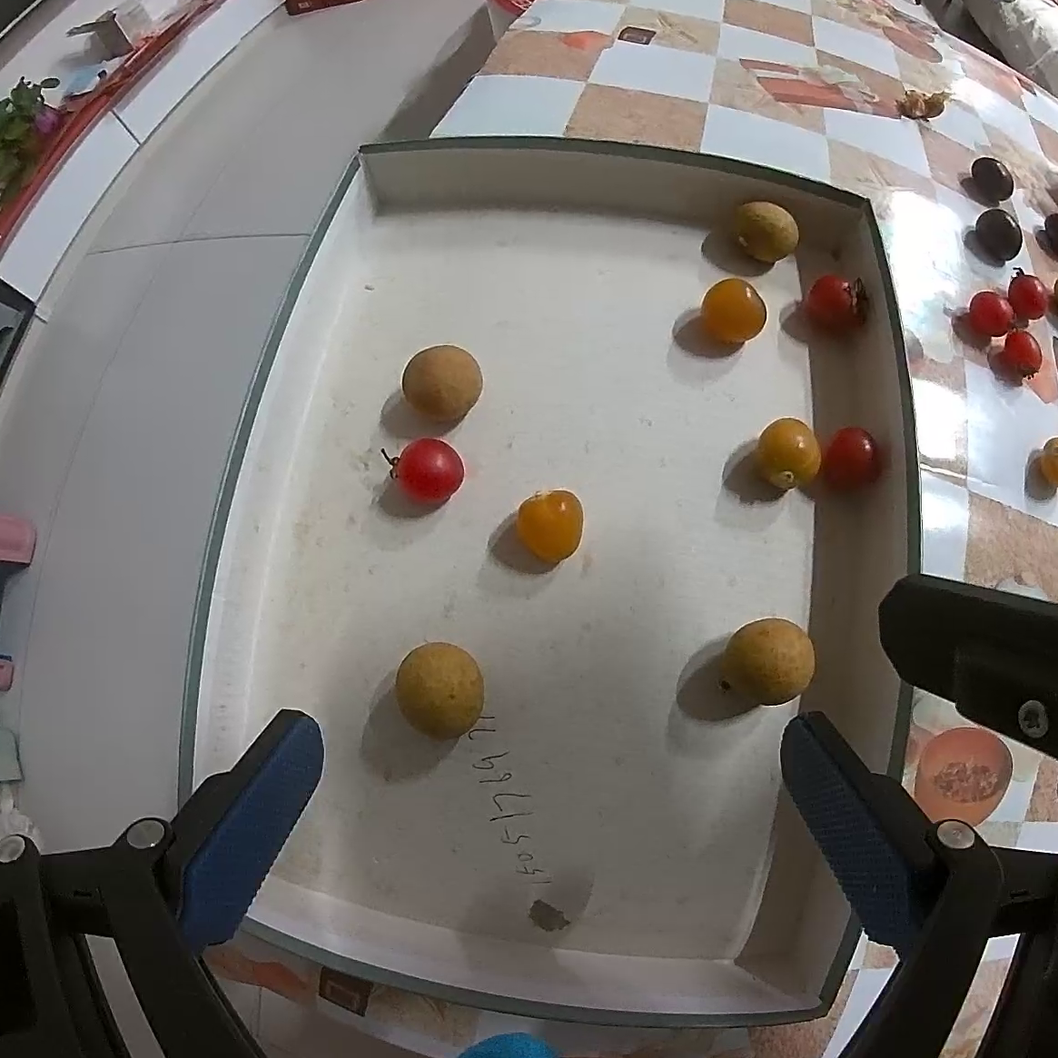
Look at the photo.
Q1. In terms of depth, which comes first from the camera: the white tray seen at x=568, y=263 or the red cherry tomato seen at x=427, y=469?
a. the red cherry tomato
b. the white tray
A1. a

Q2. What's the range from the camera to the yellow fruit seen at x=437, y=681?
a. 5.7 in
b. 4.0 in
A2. a

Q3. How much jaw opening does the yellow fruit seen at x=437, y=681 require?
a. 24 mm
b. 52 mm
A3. a

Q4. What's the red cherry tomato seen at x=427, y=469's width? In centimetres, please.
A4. 1.9 cm.

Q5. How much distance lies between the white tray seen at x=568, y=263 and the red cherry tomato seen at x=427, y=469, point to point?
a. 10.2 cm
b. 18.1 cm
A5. a

